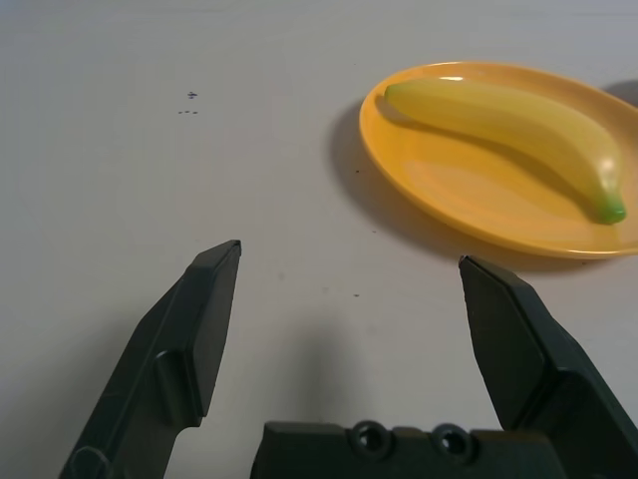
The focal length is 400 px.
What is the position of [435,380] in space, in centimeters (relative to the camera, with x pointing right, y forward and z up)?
(4.4, 14.6, -5.2)

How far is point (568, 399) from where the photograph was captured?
0.253ft

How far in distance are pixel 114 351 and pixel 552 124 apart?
0.822ft

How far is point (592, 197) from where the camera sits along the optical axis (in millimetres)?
207

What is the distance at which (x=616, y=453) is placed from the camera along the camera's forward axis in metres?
0.067

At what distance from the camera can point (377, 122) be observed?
24.1 cm

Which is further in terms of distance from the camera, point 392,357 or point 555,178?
point 555,178

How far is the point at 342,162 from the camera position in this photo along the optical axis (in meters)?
0.233

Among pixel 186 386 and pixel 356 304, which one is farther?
pixel 356 304

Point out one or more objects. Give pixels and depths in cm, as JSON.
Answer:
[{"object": "yellow plate", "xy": [470, 201], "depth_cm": 21.2}]

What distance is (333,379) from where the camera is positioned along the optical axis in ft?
0.483

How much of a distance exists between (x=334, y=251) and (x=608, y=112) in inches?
8.47

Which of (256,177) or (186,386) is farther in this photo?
(256,177)

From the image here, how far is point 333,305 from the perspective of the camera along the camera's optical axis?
168mm

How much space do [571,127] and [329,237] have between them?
6.01 inches

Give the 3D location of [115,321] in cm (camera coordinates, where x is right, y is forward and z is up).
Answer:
(-8.4, 16.3, -3.3)

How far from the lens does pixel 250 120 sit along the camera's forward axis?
10.23 inches

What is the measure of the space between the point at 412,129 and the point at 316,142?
0.207 feet
